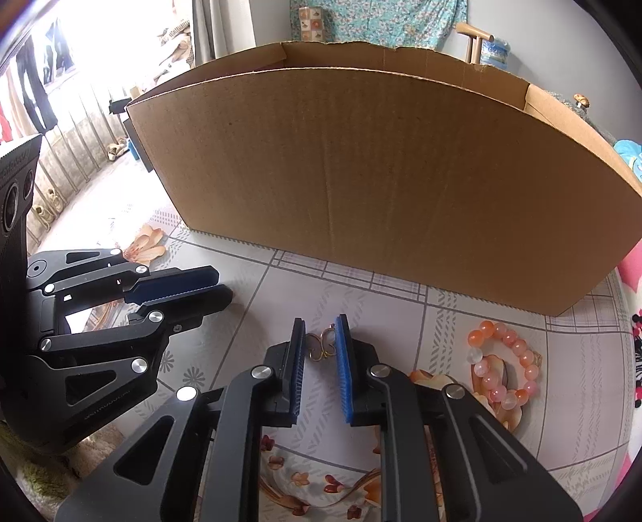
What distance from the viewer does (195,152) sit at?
10.8 centimetres

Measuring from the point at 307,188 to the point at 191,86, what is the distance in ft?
0.24

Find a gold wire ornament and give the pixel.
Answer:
(321, 345)

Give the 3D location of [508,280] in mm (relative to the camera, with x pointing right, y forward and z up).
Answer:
(105, 106, -8)

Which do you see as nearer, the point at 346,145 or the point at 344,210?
the point at 346,145

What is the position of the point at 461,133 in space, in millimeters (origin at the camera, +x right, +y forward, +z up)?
(45, 61, 42)

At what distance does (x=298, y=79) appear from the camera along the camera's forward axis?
64 millimetres

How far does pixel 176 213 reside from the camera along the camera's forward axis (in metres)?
0.20

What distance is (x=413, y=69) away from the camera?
0.19m

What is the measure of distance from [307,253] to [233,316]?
0.06m

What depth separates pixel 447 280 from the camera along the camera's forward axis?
0.421ft

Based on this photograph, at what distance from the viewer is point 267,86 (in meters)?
0.07

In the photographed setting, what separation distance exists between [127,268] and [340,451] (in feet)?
0.49

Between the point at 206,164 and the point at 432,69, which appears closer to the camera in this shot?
the point at 206,164

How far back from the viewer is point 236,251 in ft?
0.55

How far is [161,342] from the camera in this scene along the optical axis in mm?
93

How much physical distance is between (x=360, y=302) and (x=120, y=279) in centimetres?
14.1
